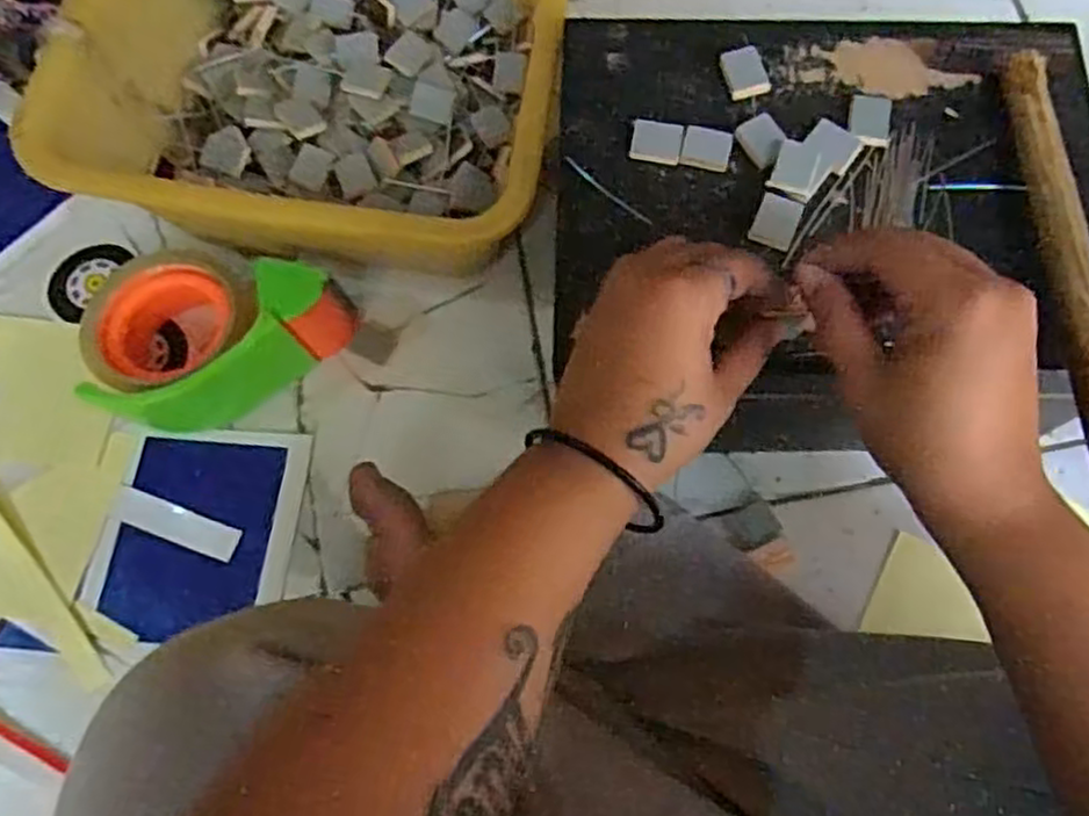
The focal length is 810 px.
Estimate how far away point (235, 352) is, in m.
0.444
